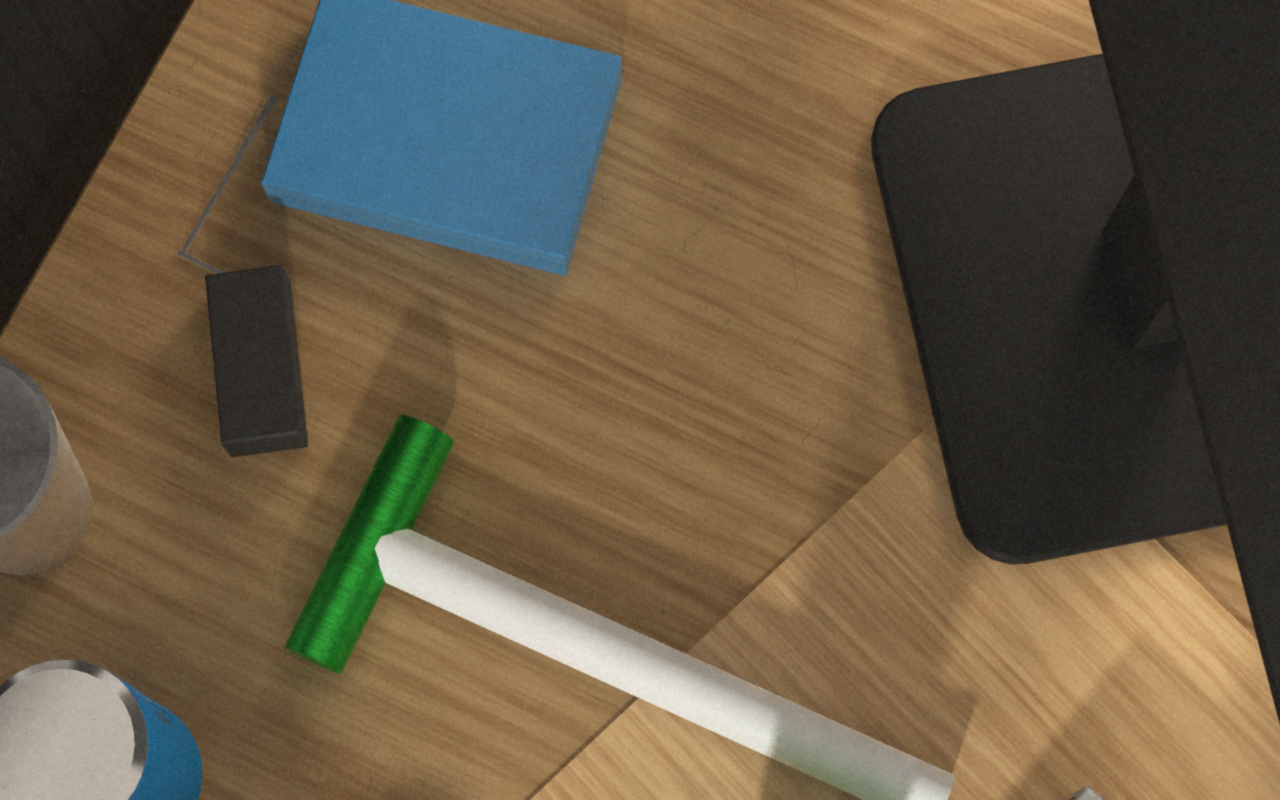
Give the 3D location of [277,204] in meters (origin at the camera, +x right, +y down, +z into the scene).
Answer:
(-0.163, -0.088, 1.067)

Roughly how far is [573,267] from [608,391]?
59mm

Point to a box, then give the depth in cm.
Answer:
(444, 130), 104.6 cm

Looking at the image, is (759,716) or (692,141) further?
(692,141)

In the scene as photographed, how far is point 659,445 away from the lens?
1039 millimetres

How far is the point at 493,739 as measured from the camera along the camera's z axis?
3.304 ft

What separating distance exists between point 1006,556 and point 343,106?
13.75 inches

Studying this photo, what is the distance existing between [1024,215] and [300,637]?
36.5 cm

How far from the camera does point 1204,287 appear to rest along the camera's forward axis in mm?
877

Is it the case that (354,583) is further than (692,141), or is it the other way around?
(692,141)

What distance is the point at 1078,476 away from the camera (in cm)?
102.2

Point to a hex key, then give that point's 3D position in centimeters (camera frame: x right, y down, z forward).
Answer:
(219, 191), at (-18.8, -9.3, 106.6)

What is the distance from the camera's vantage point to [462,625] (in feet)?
3.34

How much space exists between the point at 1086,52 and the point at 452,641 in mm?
392

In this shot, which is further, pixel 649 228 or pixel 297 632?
pixel 649 228

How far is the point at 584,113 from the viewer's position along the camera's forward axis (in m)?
1.05

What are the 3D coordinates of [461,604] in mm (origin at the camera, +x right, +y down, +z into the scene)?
(-75, 86, 997)

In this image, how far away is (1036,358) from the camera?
1036 mm

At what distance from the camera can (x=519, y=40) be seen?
1056mm
